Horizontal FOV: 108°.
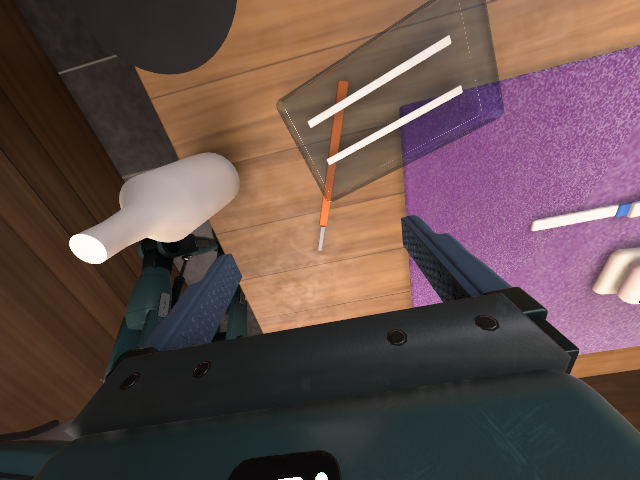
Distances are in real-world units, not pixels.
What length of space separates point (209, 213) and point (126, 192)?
98 millimetres

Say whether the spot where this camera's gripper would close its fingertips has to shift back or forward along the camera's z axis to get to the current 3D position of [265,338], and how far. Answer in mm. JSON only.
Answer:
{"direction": "back", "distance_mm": 88}

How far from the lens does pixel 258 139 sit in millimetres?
422

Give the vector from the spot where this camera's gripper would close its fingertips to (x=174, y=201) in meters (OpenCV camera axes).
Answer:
(-0.171, -0.052, 0.123)

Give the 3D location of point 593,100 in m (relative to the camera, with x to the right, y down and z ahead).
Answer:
(0.461, -0.235, 0.391)

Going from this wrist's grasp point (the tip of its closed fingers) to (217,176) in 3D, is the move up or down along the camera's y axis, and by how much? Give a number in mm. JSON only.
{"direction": "up", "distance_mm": 107}

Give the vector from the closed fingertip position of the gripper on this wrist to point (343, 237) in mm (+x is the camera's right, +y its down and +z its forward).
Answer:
(54, -11, 362)

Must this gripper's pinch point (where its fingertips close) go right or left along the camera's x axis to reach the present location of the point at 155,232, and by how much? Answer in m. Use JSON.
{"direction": "left", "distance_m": 0.189}

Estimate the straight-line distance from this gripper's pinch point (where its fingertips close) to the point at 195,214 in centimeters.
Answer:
21.9

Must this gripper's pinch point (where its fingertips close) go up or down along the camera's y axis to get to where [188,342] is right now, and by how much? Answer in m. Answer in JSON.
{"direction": "down", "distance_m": 0.038}

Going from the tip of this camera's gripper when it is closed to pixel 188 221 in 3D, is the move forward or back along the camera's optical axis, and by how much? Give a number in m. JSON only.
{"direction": "forward", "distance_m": 0.141}

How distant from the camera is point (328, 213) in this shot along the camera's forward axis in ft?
1.577

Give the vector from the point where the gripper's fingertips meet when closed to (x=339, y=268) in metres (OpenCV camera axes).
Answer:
(0.048, 0.062, 0.399)

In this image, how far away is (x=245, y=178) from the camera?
45.3 cm

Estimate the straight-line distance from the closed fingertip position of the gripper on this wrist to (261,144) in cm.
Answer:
34.5

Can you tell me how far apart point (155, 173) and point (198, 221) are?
0.073 m

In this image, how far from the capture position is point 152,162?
1158mm

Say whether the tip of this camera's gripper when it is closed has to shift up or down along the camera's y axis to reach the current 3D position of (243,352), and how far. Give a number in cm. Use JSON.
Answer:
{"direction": "down", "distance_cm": 2.4}

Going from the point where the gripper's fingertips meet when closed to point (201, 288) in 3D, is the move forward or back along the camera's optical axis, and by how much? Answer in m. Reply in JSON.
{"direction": "back", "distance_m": 0.032}

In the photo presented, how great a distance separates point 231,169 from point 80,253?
26.7cm
